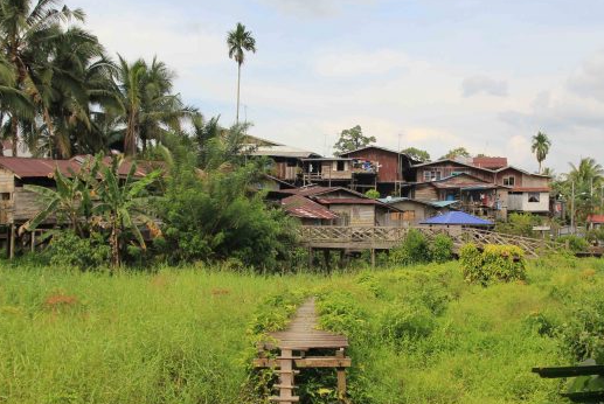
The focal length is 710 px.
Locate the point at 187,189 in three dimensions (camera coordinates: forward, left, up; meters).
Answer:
(25.85, 4.12, 0.43)

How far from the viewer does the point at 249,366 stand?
9.29 m

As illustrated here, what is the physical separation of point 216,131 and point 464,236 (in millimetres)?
15657

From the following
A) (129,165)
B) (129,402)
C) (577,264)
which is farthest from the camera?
(129,165)

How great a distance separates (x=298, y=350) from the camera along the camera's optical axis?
969cm

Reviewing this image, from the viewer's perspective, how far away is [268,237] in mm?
27226

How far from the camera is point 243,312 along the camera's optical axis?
13.0 m

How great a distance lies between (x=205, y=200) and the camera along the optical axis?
25.5 meters

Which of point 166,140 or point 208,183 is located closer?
point 208,183

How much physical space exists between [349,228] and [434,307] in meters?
17.1

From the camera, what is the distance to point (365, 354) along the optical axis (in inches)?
415

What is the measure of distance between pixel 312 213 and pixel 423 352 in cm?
2478

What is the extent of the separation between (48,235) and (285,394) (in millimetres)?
16107

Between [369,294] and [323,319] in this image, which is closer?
[323,319]

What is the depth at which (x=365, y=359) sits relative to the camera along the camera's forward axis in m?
10.4

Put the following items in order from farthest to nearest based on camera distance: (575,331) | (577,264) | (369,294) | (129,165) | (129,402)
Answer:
(129,165), (577,264), (369,294), (129,402), (575,331)

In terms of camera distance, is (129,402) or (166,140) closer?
(129,402)

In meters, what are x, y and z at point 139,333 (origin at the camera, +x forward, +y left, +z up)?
(10.39, 2.36, -1.92)

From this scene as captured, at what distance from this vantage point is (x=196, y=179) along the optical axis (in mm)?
26651

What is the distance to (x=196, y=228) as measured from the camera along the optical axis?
25.7 meters

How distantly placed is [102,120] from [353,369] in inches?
1224

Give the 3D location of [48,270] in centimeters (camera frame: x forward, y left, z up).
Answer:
(1884, 663, -180)

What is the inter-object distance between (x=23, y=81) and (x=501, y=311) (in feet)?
81.0
